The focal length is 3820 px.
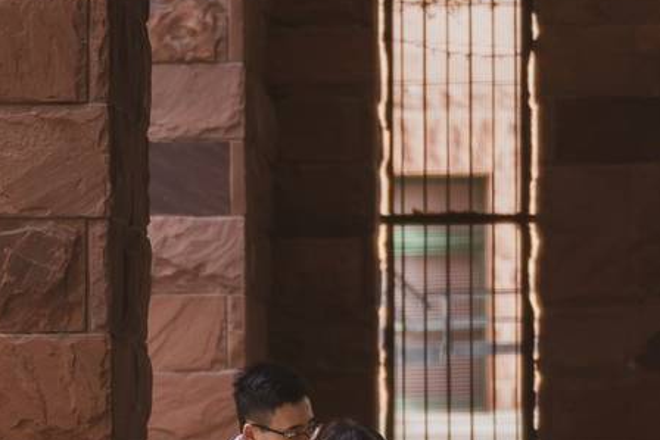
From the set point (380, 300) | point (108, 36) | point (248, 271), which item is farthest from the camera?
point (380, 300)

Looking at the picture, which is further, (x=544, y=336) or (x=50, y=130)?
(x=544, y=336)

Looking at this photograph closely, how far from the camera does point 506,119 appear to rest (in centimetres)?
2083

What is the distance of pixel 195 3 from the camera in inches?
570

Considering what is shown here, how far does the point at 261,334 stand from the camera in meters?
16.6

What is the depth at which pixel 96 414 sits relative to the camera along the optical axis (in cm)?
866

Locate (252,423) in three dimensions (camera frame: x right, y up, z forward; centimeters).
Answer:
(-21, -54, 1024)

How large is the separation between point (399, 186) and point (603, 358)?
1377 mm

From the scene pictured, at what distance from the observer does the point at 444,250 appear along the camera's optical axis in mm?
17761

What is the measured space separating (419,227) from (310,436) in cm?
769

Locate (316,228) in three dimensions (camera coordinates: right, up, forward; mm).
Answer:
(-64, -40, 17494)

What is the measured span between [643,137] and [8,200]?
9001 millimetres

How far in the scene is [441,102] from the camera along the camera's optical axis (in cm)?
1823

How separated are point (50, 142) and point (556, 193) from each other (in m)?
8.94

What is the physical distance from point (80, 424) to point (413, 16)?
30.9 feet

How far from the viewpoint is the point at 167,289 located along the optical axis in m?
14.6

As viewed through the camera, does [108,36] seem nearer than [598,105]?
Yes

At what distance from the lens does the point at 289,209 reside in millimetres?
17448

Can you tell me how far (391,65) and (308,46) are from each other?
2.05 ft

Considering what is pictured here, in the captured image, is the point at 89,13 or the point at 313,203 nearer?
the point at 89,13

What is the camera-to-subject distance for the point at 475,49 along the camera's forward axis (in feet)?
58.7

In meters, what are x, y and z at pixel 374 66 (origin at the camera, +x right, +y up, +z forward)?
(0.21, 0.70, 17.47)

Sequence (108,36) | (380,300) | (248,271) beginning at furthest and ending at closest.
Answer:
(380,300)
(248,271)
(108,36)
